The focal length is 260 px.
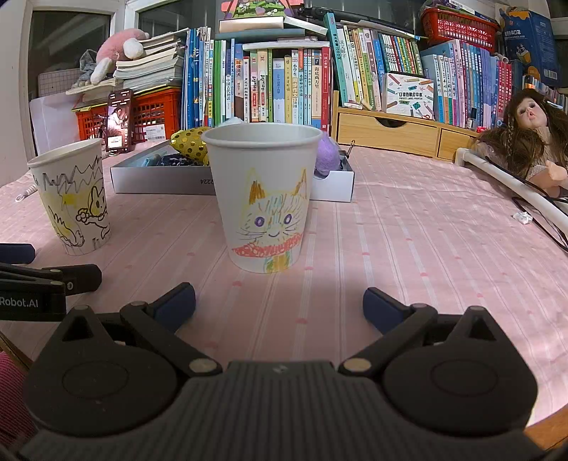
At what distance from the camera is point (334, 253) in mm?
189

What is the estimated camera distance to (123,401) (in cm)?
3.8

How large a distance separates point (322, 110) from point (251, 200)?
48.9 centimetres

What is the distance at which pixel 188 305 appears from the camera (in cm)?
12.2

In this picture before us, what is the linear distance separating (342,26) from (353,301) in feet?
2.064

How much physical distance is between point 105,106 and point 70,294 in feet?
2.149

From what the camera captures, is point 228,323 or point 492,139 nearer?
point 228,323

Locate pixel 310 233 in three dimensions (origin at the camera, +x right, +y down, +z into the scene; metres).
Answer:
(0.023, 0.005, 0.214)

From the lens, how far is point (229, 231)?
0.158m

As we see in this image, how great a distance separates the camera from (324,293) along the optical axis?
0.152 m

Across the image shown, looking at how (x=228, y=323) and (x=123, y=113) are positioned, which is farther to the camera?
(x=123, y=113)

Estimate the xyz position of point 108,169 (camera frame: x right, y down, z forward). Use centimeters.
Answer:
(-31.5, -10.4, 39.6)

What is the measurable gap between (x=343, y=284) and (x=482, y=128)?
1.989 ft

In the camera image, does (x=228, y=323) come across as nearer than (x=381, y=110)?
Yes

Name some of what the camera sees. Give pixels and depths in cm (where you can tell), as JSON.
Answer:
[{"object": "purple pompom", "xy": [327, 154], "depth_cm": 28.8}, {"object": "cat-drawing cup", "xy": [264, 199], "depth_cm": 13.9}, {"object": "shallow white box", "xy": [159, 181], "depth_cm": 27.6}, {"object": "doll", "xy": [529, 135]}]

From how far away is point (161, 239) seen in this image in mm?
197

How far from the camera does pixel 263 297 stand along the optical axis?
14.9cm

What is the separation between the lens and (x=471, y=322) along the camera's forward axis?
67 millimetres
